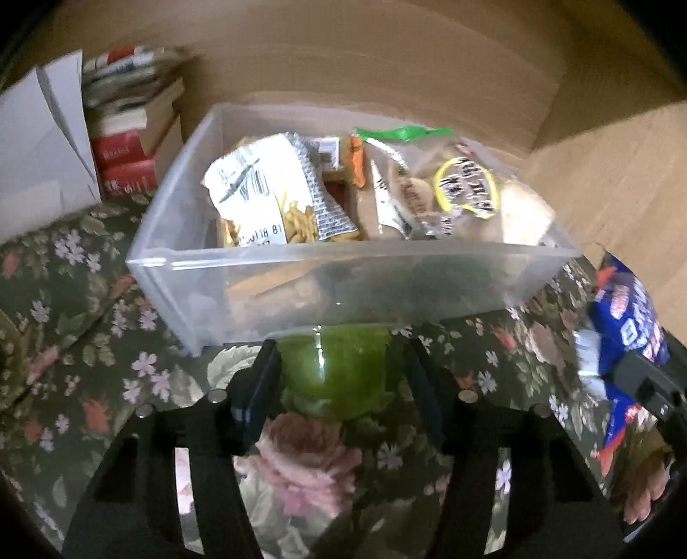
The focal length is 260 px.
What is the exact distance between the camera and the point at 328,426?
0.112 meters

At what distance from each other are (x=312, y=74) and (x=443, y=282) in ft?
0.813

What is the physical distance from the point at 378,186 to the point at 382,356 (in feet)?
0.323

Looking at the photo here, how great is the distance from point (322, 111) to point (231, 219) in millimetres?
132

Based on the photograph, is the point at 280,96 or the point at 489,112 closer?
the point at 280,96

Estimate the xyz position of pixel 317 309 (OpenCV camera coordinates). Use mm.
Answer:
(-11, 13, 112)

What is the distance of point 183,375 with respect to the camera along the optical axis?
112 mm

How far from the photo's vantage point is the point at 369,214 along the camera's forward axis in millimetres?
143

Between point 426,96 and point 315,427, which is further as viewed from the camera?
point 426,96

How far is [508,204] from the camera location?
15.2cm

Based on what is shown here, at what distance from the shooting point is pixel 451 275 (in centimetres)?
11.2

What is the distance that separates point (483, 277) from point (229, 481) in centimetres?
13.3

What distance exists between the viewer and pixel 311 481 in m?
0.092

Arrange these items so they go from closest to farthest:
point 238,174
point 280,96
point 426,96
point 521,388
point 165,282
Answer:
1. point 165,282
2. point 238,174
3. point 521,388
4. point 280,96
5. point 426,96

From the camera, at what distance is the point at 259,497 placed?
0.082 meters

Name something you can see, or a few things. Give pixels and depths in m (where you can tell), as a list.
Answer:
- yellow ring [463, 189]
- floral cloth [300, 465]: 0.097 m
- clear plastic bin [300, 267]
- green translucent cup [339, 379]: 0.097 m

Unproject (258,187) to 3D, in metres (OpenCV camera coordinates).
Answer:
(-0.035, -0.037, 0.098)

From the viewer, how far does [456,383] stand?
82 mm
